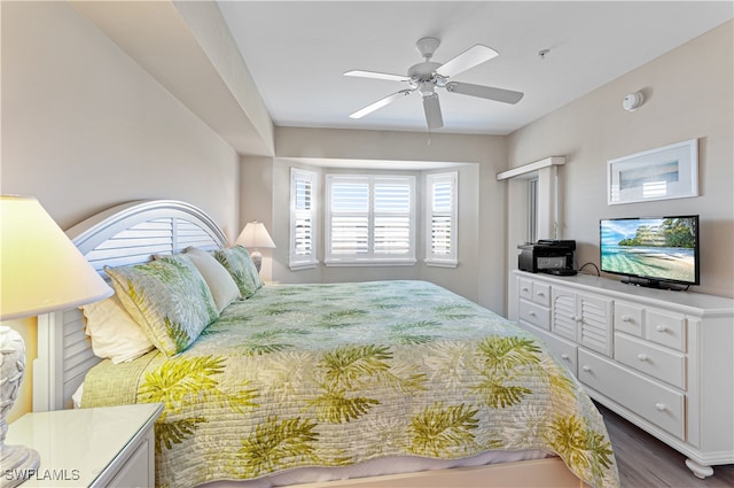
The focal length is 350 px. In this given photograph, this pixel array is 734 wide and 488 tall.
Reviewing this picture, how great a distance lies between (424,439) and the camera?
4.67 feet

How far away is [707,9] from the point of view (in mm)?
2043

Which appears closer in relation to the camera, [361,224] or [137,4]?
[137,4]

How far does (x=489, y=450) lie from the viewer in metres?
1.47

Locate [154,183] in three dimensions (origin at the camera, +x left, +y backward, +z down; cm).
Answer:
(128, -210, -37)

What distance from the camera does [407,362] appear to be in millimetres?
1484

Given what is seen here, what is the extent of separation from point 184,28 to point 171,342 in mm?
1376

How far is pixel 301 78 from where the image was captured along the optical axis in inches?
117

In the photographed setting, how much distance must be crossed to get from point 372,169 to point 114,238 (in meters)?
3.76

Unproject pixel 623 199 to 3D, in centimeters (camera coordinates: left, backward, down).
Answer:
(-211, -287, -37)

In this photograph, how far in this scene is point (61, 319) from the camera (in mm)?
1271

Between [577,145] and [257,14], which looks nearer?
[257,14]

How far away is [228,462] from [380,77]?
2156 mm

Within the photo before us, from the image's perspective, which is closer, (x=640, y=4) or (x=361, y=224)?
(x=640, y=4)

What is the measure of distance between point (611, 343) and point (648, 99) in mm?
1875

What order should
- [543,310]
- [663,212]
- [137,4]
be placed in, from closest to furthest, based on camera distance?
[137,4]
[663,212]
[543,310]

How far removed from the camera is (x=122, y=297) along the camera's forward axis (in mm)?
1426

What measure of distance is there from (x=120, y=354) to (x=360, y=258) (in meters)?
3.71

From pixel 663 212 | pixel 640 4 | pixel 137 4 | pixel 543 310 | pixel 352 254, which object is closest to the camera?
pixel 137 4

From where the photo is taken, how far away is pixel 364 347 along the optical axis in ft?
5.04

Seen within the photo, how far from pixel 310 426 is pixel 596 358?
7.20ft

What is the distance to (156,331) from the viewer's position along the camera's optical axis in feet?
4.65

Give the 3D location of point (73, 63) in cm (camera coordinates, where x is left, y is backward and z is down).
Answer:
(120, -143, -74)
